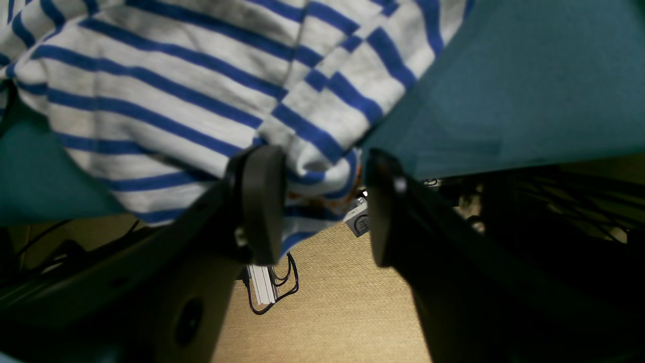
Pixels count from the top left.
Q: Please report the distance between the lens and the spot at pixel (70, 176).
A: 5.5 inches.
Q: Camera distance of the spot at pixel (352, 275)?
A: 36.4 inches.
Q: Order the spot at pixel (317, 264) and the spot at pixel (207, 24) by distance to the camera: which is closest?
A: The spot at pixel (207, 24).
Q: How distant is the spot at pixel (207, 24) from the spot at pixel (352, 275)?
A: 35.9 inches.
Q: Quick check: how far is the spot at pixel (601, 91) from the spot at pixel (317, 264)?
A: 34.7 inches.
Q: What depth does the camera see the spot at pixel (502, 93) at?
A: 4.7 inches.
Q: Range to the spot at pixel (601, 91)?
A: 4.6 inches.
